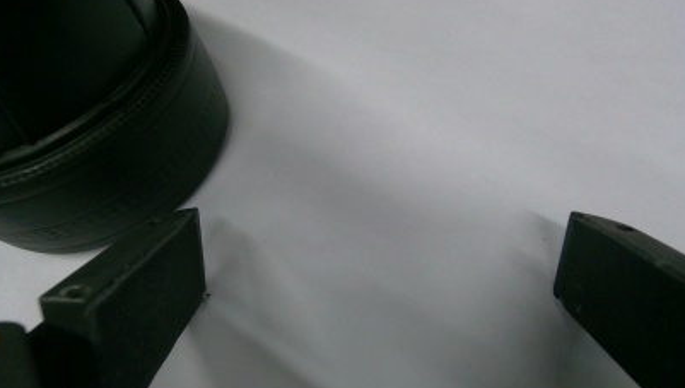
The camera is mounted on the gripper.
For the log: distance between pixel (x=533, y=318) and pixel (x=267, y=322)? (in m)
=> 0.071 metres.
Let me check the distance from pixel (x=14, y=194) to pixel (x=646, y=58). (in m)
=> 0.199 metres.
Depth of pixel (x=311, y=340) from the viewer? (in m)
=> 0.097 metres.
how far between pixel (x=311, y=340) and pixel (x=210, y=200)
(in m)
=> 0.052 metres.
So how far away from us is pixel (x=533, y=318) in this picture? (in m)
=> 0.098 metres.
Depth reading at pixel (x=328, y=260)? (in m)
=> 0.107 metres.
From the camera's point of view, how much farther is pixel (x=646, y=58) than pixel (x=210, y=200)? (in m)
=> 0.021 metres.
